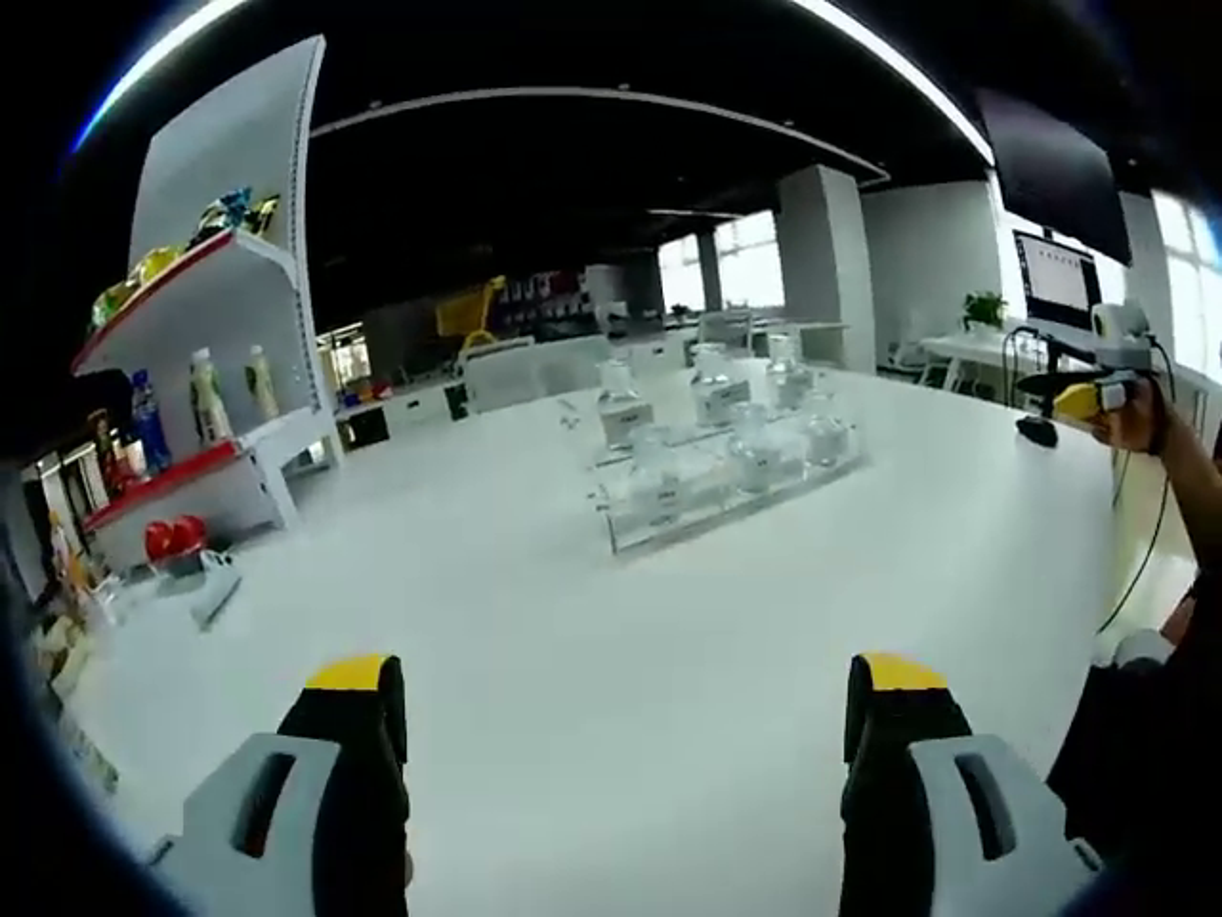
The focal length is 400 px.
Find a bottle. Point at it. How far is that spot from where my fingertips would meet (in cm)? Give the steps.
Where the fingertips would meet: pixel (616, 621), depth ≈ 12.4 cm
Bottle: pixel (625, 411), depth ≈ 37.8 cm
Forward = object depth - fingertip depth = 37.8 - 12.4 = 25.4 cm
Right of the fingertips ≈ 0.3 cm
Down from the fingertips ≈ -10.1 cm
Total distance = √(forward² + right² + down²) = √(25.4² + 0.3² + (-10.1)²) = 27.3 cm
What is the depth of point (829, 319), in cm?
378.6
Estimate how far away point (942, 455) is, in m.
0.428
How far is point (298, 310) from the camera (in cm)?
65.8
